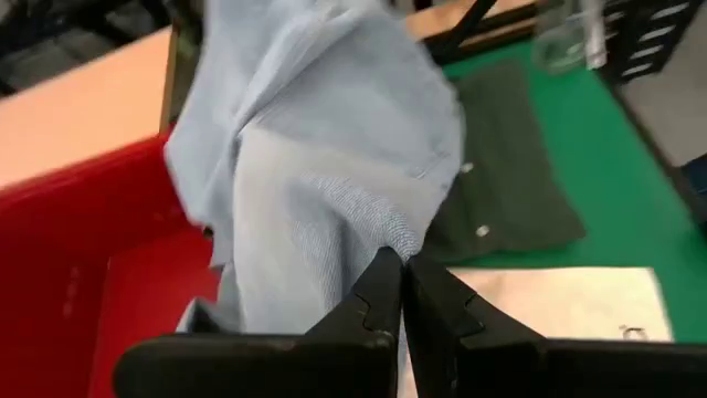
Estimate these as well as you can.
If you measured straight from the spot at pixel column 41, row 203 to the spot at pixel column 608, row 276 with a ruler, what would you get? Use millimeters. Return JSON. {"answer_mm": 769}
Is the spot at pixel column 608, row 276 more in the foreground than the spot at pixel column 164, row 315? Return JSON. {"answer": true}
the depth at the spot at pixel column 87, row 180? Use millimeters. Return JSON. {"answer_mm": 491}
